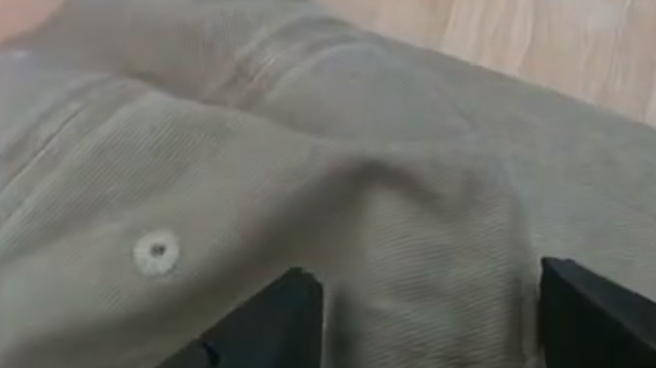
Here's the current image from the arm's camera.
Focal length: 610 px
Q: Would the point at (241, 62) be more than 9 inches from the camera in this shot? Write 1 for yes and 0 for no.
A: 0
Q: Range to the point at (525, 145), in inches? Roughly is fine.
A: 5
Q: Depth estimate for the point at (76, 92), please. (Unit: inches) Roughly is fine.
A: 5
